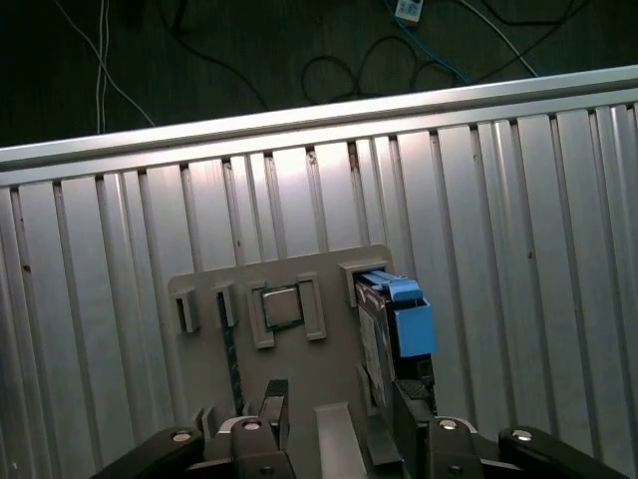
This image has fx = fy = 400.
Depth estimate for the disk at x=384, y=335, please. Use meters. 0.232
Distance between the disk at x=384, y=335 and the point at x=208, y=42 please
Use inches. 48.6
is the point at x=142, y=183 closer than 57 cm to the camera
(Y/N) Y
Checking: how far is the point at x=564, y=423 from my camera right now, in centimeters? 38.3
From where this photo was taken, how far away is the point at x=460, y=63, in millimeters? 1228
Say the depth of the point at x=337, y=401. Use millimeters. 369
